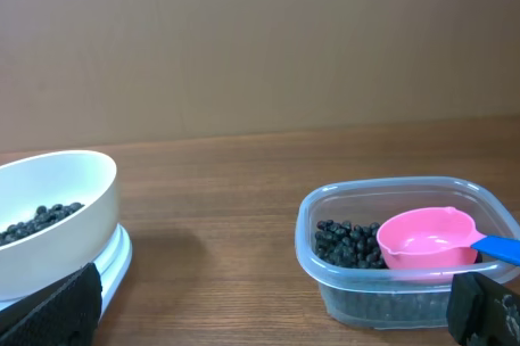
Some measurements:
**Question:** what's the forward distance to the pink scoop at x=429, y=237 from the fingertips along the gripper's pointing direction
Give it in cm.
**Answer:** 16.9 cm forward.

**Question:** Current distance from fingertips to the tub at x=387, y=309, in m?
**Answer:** It's 0.196 m.

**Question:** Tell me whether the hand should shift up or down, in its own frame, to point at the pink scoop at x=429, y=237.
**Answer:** Go down.

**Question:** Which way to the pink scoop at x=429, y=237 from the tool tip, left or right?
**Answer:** Pretty sure it's right.

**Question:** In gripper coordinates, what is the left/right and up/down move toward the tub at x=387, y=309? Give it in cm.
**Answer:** Shift 7.5 cm right and 13.7 cm down.

